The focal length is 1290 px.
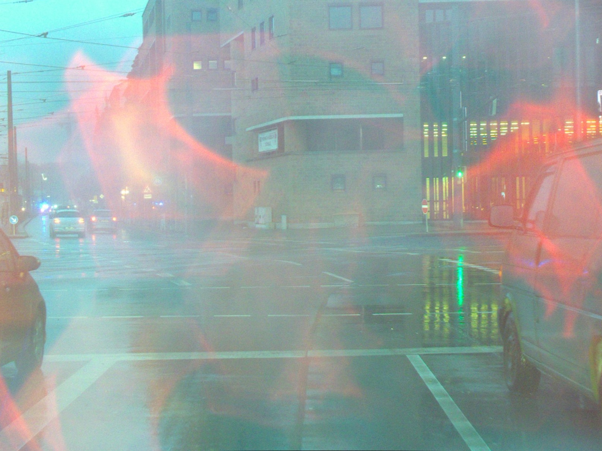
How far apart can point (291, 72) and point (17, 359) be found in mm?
68221

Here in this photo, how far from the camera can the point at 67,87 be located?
19422 millimetres

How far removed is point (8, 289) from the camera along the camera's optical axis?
9.96 metres

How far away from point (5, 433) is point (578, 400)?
3893mm

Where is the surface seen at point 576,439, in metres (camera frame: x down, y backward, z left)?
(1.01, -6.12, -1.31)

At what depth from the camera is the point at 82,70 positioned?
19.4 metres

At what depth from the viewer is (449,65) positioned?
2939 inches

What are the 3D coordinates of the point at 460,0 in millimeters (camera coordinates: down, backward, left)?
(-13004, -74698, -9274)

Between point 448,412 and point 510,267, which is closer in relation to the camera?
point 510,267

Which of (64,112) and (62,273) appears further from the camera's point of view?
(64,112)

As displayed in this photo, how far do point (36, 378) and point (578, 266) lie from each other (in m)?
3.58

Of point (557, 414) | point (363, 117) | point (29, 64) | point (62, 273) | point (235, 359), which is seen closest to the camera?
point (557, 414)

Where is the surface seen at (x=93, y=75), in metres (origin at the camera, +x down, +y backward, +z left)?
(-2.25, -19.43, 3.12)

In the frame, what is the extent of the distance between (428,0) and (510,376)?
70.3 metres

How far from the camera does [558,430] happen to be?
603 cm

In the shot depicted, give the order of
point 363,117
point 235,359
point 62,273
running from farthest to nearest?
point 363,117 → point 235,359 → point 62,273

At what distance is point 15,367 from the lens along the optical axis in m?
8.52

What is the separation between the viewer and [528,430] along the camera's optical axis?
241 inches

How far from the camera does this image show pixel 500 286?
6.28 m

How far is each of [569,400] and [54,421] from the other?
388cm

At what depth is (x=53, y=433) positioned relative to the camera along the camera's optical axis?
8.45 meters

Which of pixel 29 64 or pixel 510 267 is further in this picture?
pixel 29 64

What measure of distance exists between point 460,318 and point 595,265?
121 cm
